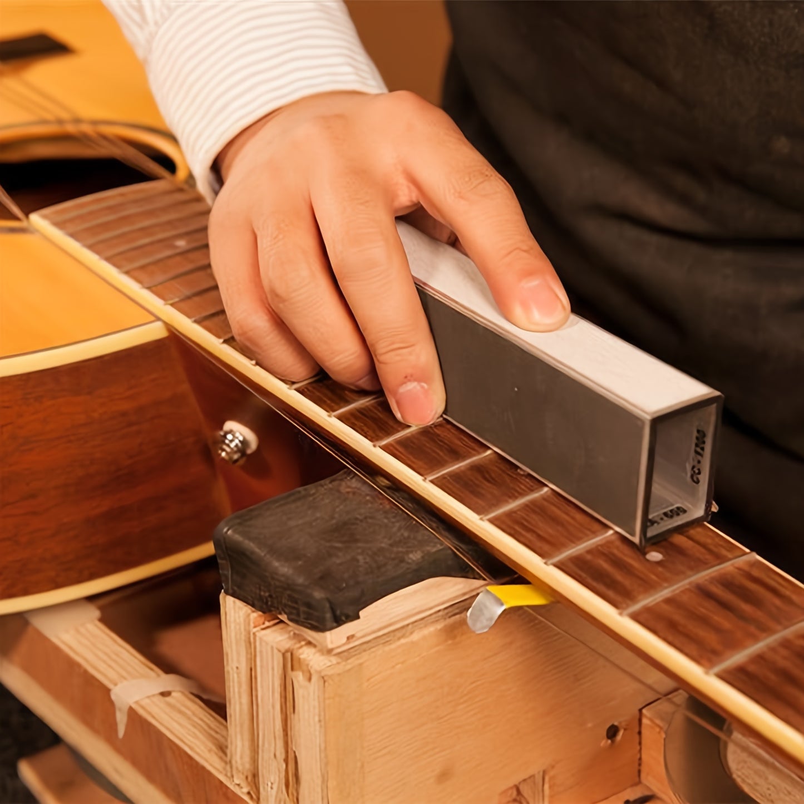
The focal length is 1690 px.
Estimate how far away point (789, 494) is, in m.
0.594
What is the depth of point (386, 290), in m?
0.545
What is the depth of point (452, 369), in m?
0.550
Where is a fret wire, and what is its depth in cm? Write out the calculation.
Pixel: (682, 583)
Endpoints: (620, 612), (753, 552)
Apparent size = sqrt((753 - 620)^2 + (612 - 552)^2) = 146 px
Real size: about 4.2 cm
Distance = focal length * real size / apparent size = 1690 * 4.2 / 146 = 48.6 cm
